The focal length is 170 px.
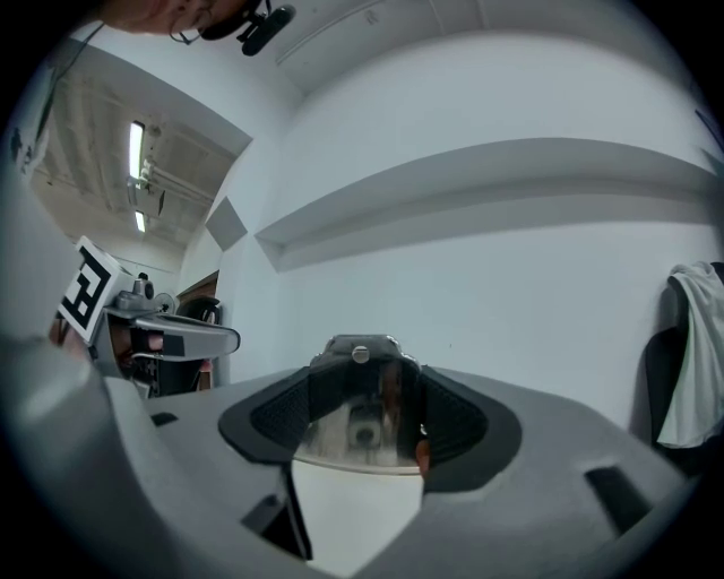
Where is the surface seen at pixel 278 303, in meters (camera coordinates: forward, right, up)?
(0.774, -0.408, -0.085)

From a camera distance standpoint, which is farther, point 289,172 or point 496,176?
point 289,172

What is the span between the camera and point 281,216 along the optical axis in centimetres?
62.0

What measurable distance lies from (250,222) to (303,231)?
290 millimetres

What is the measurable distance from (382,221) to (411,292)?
0.891ft

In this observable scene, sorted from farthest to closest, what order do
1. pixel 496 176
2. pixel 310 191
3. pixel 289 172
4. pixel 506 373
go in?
pixel 289 172 > pixel 310 191 > pixel 496 176 > pixel 506 373

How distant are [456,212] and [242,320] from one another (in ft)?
2.988

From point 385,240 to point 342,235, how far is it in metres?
0.189

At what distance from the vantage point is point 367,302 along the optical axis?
1.784 feet

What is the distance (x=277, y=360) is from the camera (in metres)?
0.704

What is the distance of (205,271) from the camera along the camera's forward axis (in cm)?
133.9

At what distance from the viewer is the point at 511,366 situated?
314 mm

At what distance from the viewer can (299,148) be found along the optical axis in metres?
0.723

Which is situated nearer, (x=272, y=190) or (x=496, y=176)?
(x=496, y=176)

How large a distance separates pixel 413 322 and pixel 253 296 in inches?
27.20

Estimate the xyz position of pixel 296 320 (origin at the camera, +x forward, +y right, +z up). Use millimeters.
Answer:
(688, -280, -146)

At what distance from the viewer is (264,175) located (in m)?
0.783

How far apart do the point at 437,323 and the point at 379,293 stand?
194 mm

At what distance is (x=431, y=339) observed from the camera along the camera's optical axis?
427 millimetres

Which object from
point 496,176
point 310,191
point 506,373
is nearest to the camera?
point 506,373

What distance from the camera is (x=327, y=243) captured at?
685mm

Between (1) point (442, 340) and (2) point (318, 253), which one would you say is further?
(2) point (318, 253)

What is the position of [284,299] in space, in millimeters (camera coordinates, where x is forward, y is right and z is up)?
(759, -370, -61)
